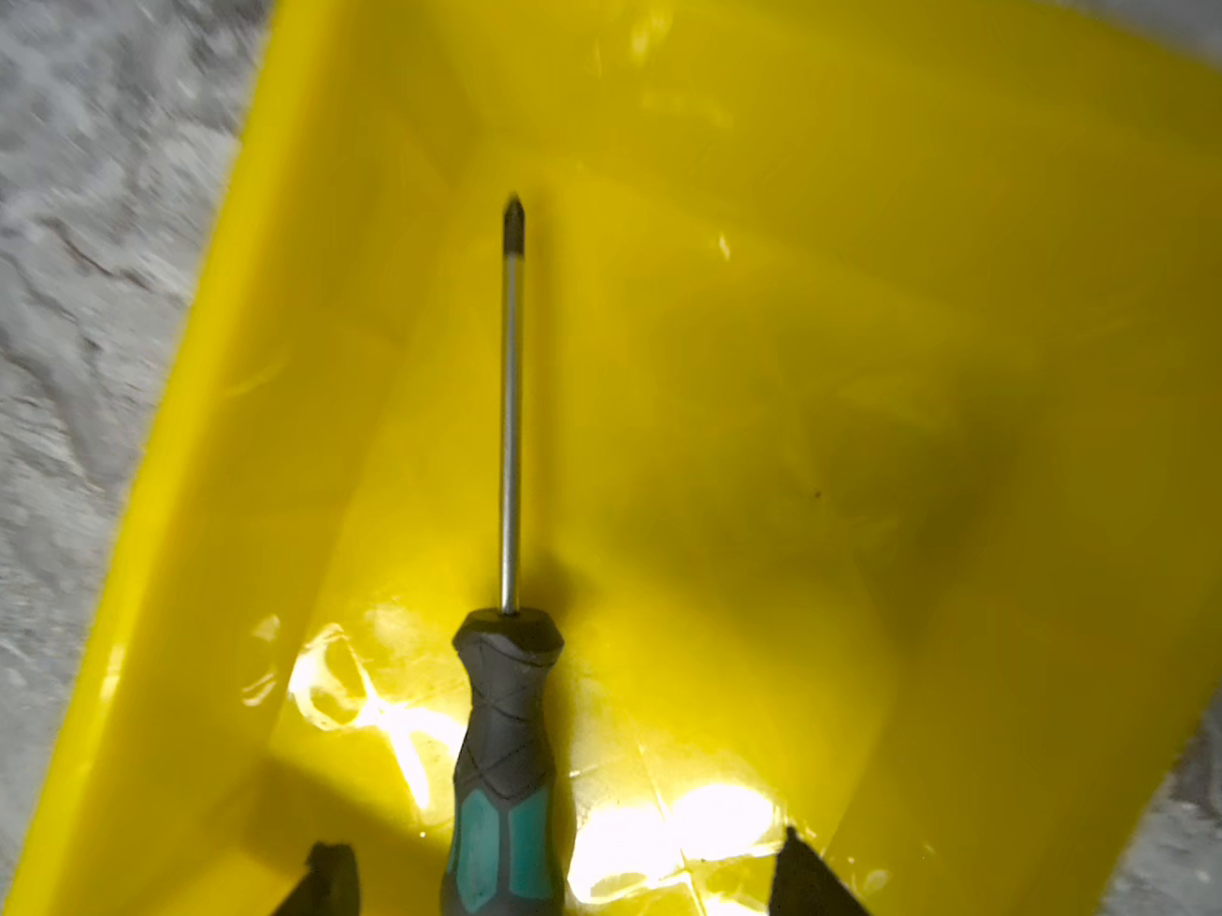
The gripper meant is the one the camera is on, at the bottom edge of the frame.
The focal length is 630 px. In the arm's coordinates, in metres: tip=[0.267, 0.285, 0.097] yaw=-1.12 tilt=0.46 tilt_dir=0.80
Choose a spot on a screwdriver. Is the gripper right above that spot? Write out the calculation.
Screwdriver: pixel (503, 852)
Spot straight below the gripper: (616, 702)
Gap right in the image ≈ -0.023 m
Gap up in the image ≈ -0.021 m
Image right, in the arm's axes = (cos(yaw), sin(yaw)) = (cos(-1.12), sin(-1.12)) = (0.436, -0.900)
Image up, in the arm's axes = (-sin(yaw), cos(yaw)) = (0.900, 0.436)
Move = gap right * image right + gap up * image up = -0.023 * (0.436, -0.900) + (-0.021) * (0.900, 0.436) = (-0.029, 0.012) m
Target = tip + move = (0.267, 0.285) + (-0.029, 0.012) = (0.238, 0.297) m
Length of the move = sqrt((-0.029)^2 + 0.012^2) = 0.031 m
Lined up (within 0.02 m)? 0.031 >= 0.02, so no
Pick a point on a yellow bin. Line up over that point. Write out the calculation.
Yellow bin: pixel (964, 366)
Spot straight below the gripper: (616, 702)
Gap right in the image ≈ 0.090 m
Gap up in the image ≈ 0.087 m
Image right, in the arm's axes = (cos(yaw), sin(yaw)) = (cos(-1.12), sin(-1.12)) = (0.436, -0.900)
Image up, in the arm's axes = (-sin(yaw), cos(yaw)) = (0.900, 0.436)
Move = gap right * image right + gap up * image up = 0.090 * (0.436, -0.900) + 0.087 * (0.900, 0.436) = (0.118, -0.043) m
Target = tip + move = (0.267, 0.285) + (0.118, -0.043) = (0.385, 0.242) m
Length of the move = sqrt(0.118^2 + (-0.043)^2) = 0.126 m
Lined up to begin with (within 0.02 m)? 0.126 >= 0.02, so no
